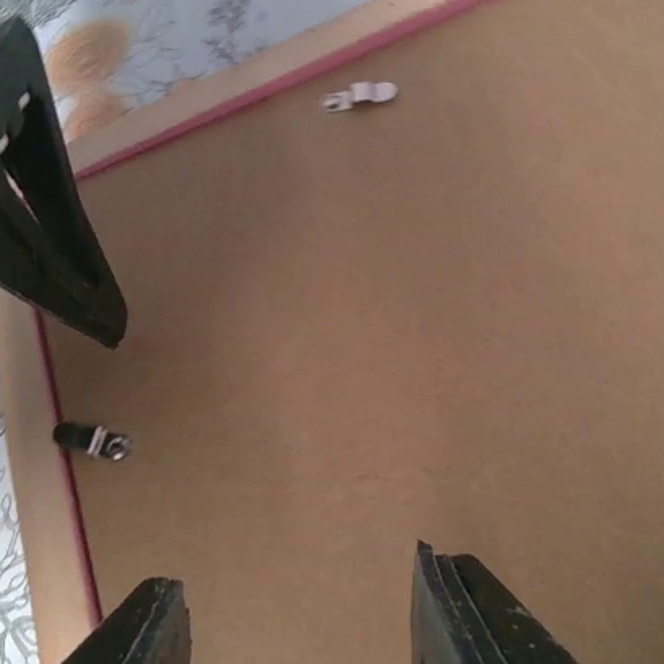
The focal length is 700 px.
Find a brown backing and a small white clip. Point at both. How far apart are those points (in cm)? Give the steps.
Brown backing: pixel (547, 330), depth ≈ 17.8 cm
Small white clip: pixel (366, 93), depth ≈ 22.4 cm
Offset in the image plane ≈ 8.9 cm
Depth offset = 22.4 − 17.8 = 4.6 cm
Distance = √(offset in the image plane² + depth offset²) = √(8.9² + 4.6²) = 10.0 cm
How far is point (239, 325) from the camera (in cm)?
20.3
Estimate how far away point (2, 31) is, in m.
0.157
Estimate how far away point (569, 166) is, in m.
0.197
